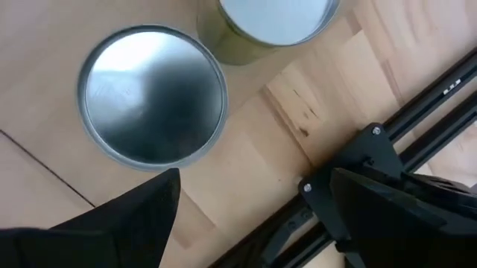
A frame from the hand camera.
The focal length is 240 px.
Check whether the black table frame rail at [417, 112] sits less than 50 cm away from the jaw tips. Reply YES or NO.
YES
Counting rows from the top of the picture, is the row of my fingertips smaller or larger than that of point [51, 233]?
smaller
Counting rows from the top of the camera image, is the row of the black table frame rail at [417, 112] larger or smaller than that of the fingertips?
smaller
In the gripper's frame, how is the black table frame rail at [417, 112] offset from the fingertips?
right: 21.6 cm, down: 2.1 cm and forward: 19.5 cm
